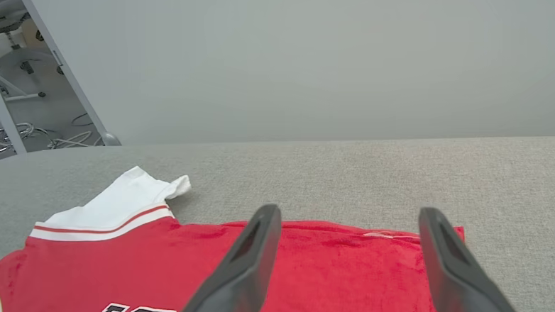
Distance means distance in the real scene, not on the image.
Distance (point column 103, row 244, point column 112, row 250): 17 mm
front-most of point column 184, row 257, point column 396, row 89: point column 184, row 257
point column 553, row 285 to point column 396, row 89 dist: 448 mm
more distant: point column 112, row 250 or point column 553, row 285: point column 112, row 250
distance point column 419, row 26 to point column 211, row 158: 382 mm
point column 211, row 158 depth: 506 mm
